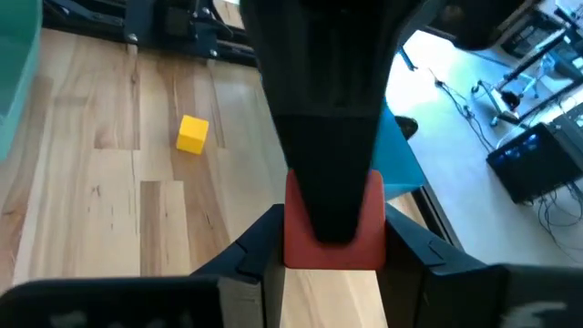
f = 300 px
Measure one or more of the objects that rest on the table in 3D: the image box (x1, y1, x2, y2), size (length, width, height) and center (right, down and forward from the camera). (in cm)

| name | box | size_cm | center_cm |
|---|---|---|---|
| yellow cube | [176, 115, 209, 155] | [3.2, 3.0, 3.0] | [-11.9, -3.3, 35.6] |

